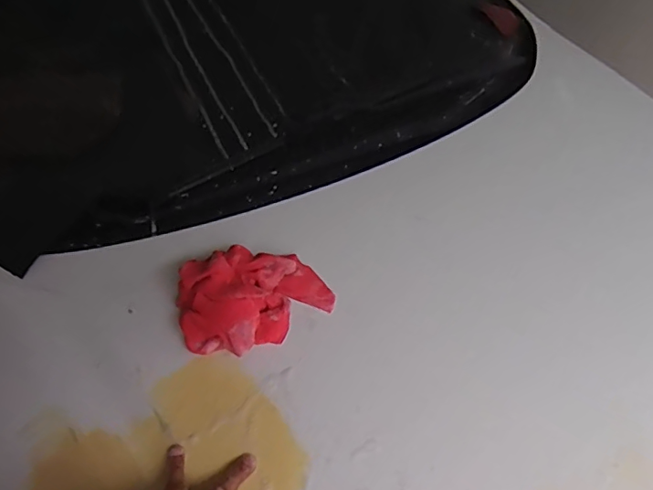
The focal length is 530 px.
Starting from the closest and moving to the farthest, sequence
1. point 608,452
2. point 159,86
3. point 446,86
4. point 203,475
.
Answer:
point 203,475
point 608,452
point 159,86
point 446,86

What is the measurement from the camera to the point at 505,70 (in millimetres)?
1117

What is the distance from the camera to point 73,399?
60.1cm

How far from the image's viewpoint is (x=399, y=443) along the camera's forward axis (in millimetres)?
547

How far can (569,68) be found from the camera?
1.083m

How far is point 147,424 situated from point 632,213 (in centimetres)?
84.7

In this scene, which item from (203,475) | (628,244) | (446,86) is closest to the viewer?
(203,475)

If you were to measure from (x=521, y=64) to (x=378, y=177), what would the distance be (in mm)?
563

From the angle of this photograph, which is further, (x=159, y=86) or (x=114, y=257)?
(x=159, y=86)

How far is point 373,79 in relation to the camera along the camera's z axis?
3.264 ft

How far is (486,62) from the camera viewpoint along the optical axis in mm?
1097

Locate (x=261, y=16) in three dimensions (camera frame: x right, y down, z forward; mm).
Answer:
(-126, -440, 1012)

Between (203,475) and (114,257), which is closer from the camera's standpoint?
(203,475)

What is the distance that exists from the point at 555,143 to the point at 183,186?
654 millimetres

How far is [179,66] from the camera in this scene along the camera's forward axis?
2.933ft

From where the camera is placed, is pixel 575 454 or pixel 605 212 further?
pixel 605 212

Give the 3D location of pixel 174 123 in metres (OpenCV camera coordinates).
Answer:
(-0.237, -0.189, 0.807)

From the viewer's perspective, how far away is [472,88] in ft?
3.469

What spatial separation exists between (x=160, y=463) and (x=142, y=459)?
18 millimetres

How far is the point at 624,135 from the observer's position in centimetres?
102.1

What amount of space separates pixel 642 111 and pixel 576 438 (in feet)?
2.420

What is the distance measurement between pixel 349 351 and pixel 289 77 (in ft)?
1.749

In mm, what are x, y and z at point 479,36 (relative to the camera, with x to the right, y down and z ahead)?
(328, -452, 1173)
